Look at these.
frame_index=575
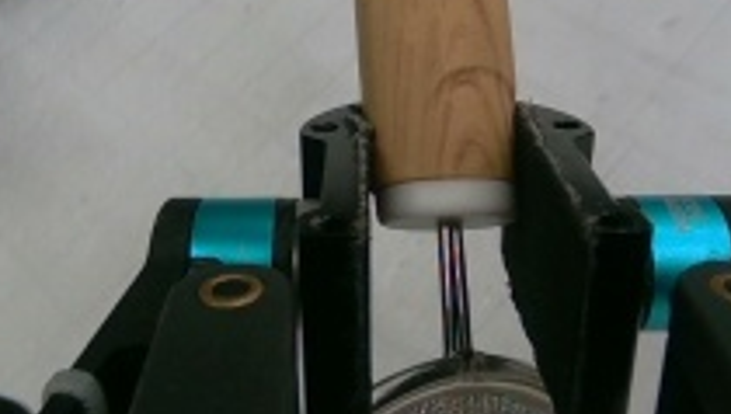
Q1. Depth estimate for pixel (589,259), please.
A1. Roughly 7.0 centimeters from the viewpoint.

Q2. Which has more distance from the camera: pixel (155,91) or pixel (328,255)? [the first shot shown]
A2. Pixel (155,91).

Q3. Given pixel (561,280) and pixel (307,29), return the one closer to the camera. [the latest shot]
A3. Pixel (561,280) is in front.

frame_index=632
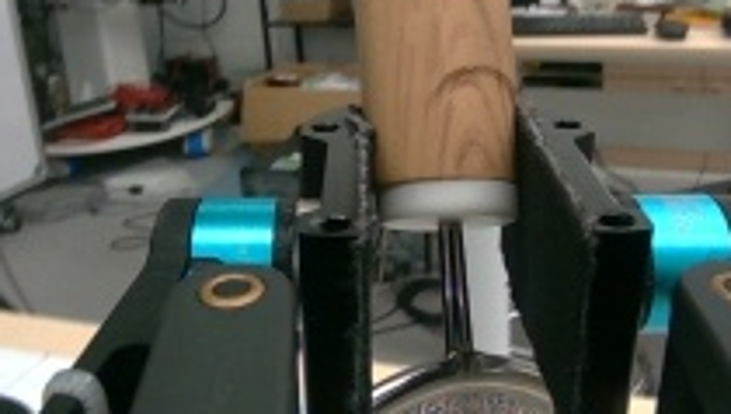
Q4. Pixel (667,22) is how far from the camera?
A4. That's 150.2 centimeters.

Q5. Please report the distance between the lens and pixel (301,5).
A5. The depth is 306.2 centimeters.

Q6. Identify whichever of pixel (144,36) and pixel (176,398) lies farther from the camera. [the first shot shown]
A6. Probably pixel (144,36).

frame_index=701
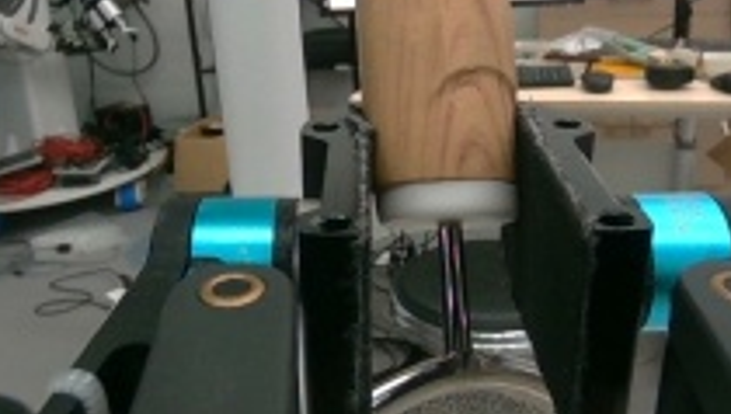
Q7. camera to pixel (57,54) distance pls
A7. 278.4 centimeters or so.

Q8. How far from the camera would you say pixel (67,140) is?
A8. 278.5 centimeters or so.

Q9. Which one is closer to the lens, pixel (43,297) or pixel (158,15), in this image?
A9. Pixel (43,297), I think.

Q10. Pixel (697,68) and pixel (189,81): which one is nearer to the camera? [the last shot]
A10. That would be pixel (697,68).

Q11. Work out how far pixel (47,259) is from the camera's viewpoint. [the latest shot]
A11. About 241.7 centimeters.

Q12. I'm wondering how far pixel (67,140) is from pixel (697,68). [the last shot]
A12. Roughly 218.3 centimeters.

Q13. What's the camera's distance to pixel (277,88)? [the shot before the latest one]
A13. I'd say 260.0 centimeters.

